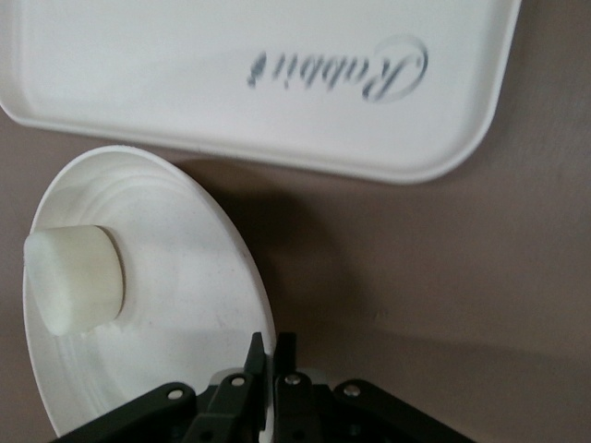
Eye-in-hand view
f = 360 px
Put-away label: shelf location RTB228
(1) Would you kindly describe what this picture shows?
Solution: A black gripper is at the edge of a round white plate holding a small pale rounded object, with a white tray bearing upside-down lettering nearby on a brownish surface.
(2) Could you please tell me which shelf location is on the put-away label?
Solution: Shelf location RTB228
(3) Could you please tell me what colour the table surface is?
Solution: The table surface is a greyish brown.
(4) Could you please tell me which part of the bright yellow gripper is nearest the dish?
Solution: The gripper is actually black rather than yellow, and its fingertips are at the dish's rim.
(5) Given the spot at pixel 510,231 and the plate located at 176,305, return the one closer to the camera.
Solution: The spot at pixel 510,231.
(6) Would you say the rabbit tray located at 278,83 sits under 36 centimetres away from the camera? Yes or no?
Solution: Yes.
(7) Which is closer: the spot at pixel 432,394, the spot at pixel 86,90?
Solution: The spot at pixel 432,394.
